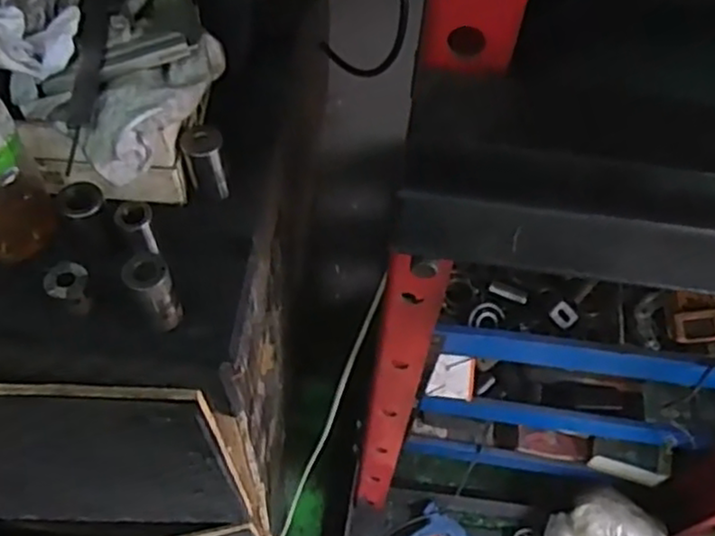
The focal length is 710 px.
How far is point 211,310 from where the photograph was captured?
47.8 centimetres

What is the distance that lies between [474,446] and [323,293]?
16.48 inches

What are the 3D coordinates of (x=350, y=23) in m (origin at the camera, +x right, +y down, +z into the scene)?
(-0.008, -0.305, 0.881)

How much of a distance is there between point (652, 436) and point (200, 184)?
854mm

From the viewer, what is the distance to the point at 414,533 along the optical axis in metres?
1.31

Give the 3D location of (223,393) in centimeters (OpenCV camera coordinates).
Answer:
(-9.4, 8.9, 49.9)

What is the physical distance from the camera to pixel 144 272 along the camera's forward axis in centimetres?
43.7

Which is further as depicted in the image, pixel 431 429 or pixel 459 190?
pixel 431 429

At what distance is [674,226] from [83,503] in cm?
62.3

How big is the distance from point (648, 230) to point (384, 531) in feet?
3.20

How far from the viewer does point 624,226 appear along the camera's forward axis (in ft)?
1.61

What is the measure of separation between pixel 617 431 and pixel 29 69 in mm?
973

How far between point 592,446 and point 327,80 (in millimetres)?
782

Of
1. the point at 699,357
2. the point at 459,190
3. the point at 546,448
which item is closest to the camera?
the point at 459,190

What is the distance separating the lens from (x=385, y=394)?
849 millimetres

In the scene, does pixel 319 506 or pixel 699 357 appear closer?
pixel 699 357

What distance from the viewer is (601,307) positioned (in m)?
0.93

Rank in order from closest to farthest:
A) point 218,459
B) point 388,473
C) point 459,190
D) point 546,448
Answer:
point 459,190
point 218,459
point 388,473
point 546,448

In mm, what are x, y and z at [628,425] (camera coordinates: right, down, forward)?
(421, 244, 1098)

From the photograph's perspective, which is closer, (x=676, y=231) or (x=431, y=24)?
(x=431, y=24)

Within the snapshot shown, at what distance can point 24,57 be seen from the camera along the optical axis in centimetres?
45.0

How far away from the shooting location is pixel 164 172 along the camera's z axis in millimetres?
500

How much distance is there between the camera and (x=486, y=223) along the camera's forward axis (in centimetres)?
48.8
